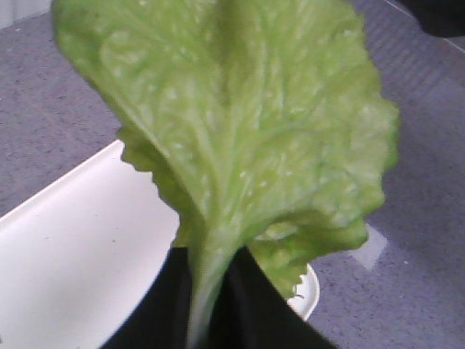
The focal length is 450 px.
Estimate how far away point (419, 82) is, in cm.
73.8
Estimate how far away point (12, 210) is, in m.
0.413
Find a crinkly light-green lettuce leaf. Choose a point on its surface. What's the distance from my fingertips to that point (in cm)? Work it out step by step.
Where the fingertips would meet: at (205, 275), depth: about 12.0 cm
Crinkly light-green lettuce leaf: at (236, 75), depth: about 10.7 cm
Forward = object depth - fingertip depth = 10.7 - 12.0 = -1.3 cm
Right of the fingertips: about 0.7 cm
Down from the fingertips: about -5.0 cm
Straight-line distance = sqrt(forward^2 + right^2 + down^2) = sqrt((-1.3)^2 + 0.7^2 + (-5.0)^2) = 5.2 cm
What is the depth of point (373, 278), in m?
0.486
